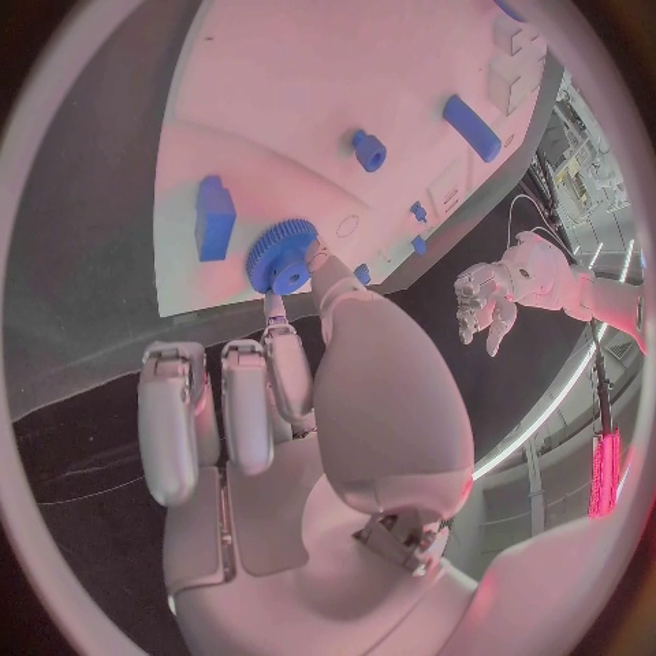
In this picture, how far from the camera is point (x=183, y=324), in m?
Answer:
0.139 m
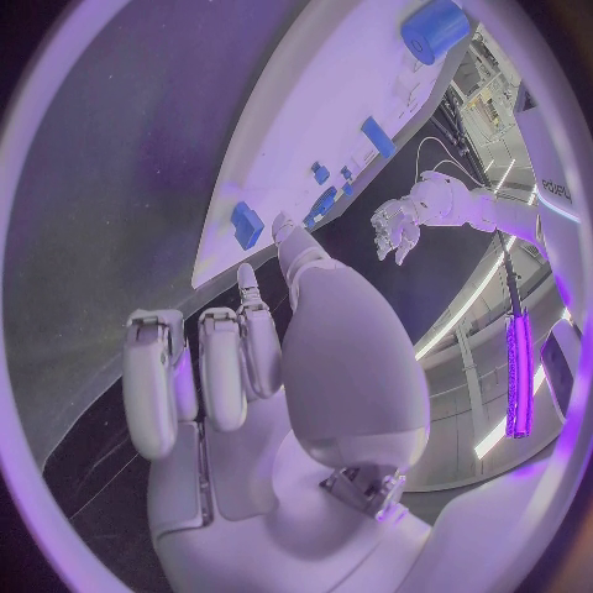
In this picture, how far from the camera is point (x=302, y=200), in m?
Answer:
0.225 m
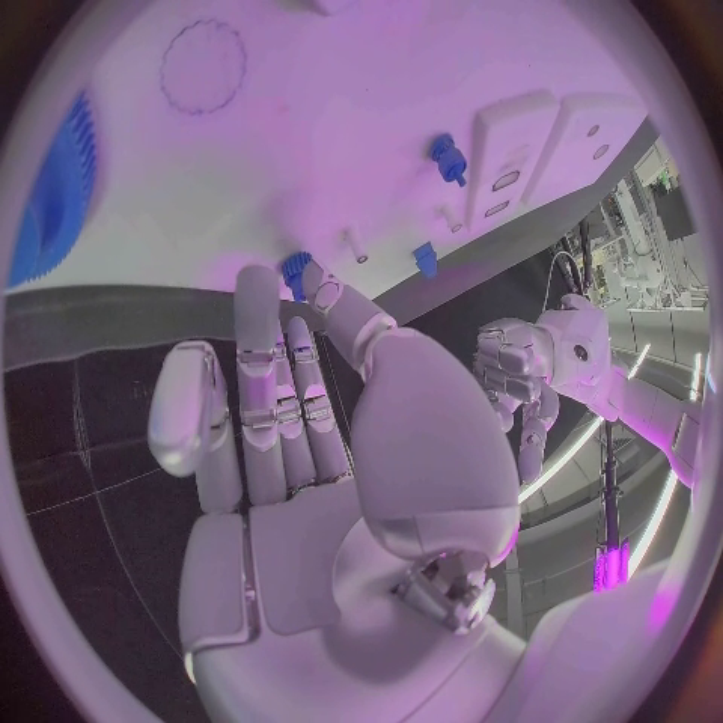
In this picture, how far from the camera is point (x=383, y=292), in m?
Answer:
0.279 m
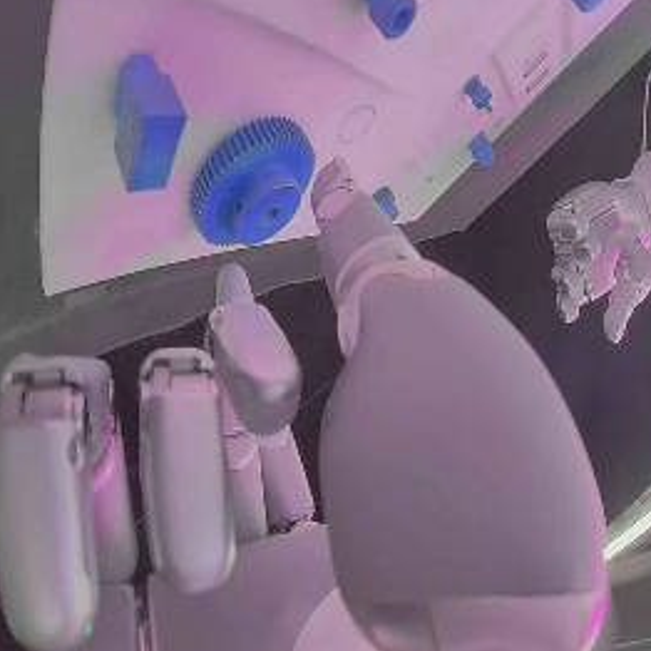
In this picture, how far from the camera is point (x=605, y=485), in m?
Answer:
0.898 m
